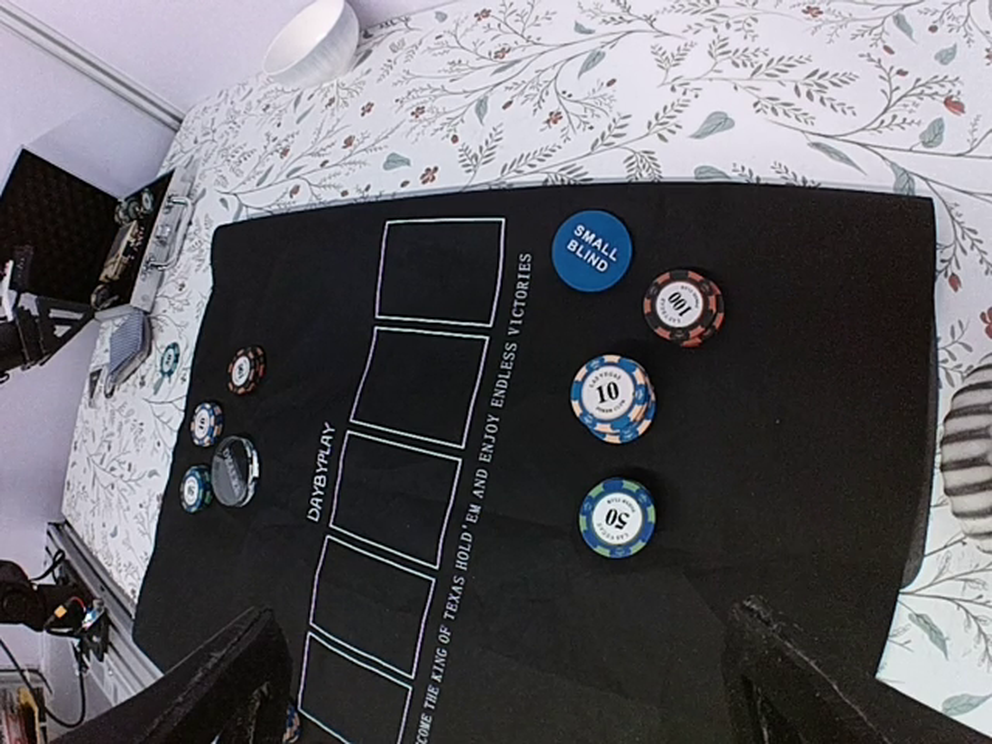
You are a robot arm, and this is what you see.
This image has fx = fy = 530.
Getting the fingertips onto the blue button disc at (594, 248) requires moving 0.055 meters to the right, 0.023 meters up and 0.238 meters forward.
